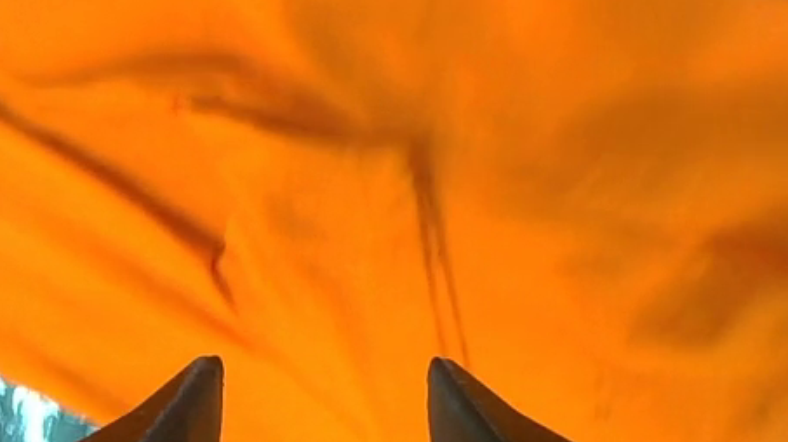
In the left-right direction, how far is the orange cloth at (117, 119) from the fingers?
About 2.5 in left.
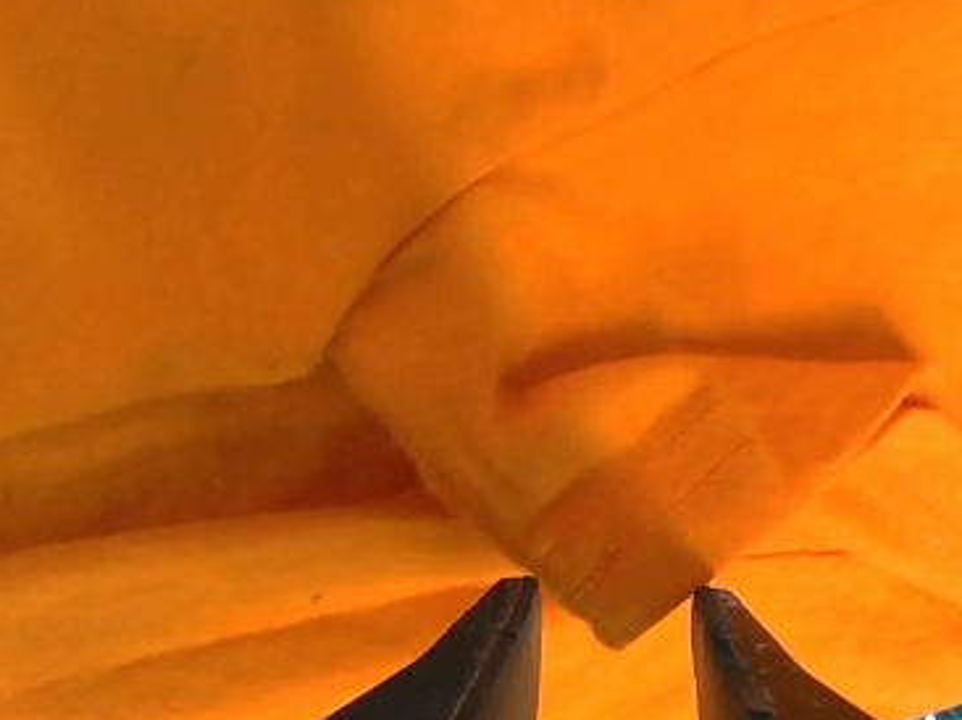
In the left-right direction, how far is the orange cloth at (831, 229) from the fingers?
About 1.3 in right.
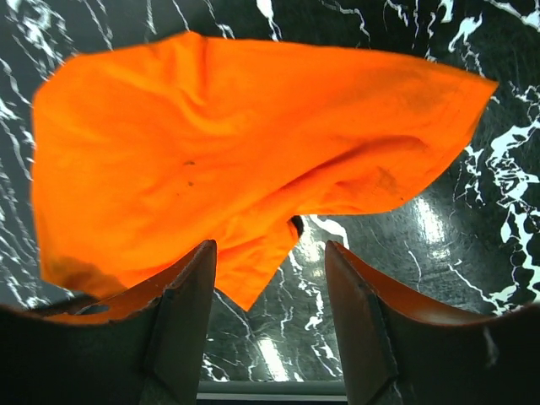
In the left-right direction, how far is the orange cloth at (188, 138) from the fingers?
About 2.8 in left.
